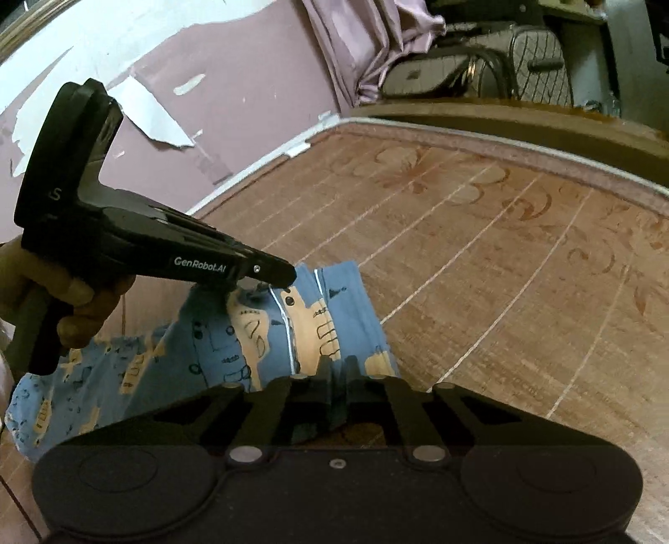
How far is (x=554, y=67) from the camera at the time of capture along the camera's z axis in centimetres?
33.6

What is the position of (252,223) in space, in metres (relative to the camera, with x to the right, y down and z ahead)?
(-0.113, -0.083, 0.391)

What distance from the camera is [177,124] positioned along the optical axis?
1.539 ft

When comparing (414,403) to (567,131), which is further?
(567,131)

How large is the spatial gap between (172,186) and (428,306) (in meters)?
0.53

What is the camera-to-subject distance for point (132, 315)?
1.146ft

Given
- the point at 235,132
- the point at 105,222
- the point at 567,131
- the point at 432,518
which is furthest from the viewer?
the point at 235,132

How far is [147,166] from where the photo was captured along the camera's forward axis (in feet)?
1.55

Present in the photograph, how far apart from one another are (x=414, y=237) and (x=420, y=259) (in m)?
0.03

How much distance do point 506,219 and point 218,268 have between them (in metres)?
0.22

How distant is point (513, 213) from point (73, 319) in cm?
32.6

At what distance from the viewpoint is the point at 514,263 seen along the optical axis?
19.6 cm

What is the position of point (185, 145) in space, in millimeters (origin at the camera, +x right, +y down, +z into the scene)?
(-291, -268, 496)

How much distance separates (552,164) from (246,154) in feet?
1.75

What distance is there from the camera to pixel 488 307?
0.18 m

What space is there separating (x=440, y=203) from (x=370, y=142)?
23.2cm

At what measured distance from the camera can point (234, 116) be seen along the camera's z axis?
0.52 meters

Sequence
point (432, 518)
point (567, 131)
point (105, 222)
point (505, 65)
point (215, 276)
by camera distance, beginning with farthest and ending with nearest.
point (505, 65) → point (567, 131) → point (215, 276) → point (105, 222) → point (432, 518)

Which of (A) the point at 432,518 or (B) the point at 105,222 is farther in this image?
(B) the point at 105,222

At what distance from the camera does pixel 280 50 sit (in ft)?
1.65

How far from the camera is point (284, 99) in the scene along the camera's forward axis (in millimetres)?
558

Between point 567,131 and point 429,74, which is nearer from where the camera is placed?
point 567,131

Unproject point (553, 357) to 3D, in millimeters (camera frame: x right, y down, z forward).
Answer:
(118, 38, 140)
